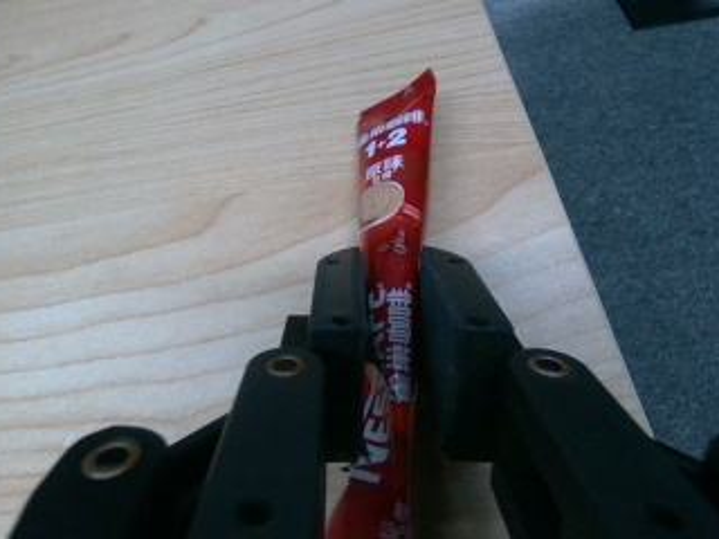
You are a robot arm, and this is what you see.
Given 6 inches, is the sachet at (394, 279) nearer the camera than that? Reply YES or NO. YES.
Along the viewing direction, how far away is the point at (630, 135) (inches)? 35.6 inches.
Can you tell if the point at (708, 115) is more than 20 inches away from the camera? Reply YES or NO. YES.
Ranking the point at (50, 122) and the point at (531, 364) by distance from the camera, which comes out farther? The point at (50, 122).
